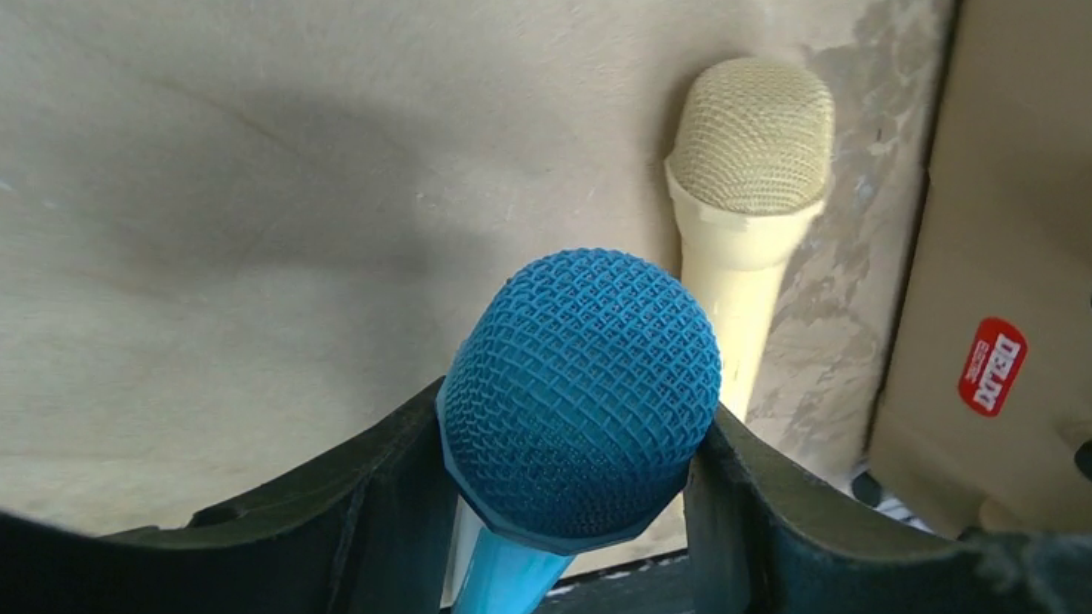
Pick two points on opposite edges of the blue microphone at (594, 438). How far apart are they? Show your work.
Actual size ≈ 4.4 cm
Opposite edges: (443, 449), (706, 430)
Apparent size = √((706 − 443)² + (449 − 430)²) = 264 px
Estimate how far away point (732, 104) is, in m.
0.172
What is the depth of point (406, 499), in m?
0.093
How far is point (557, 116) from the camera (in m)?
0.175
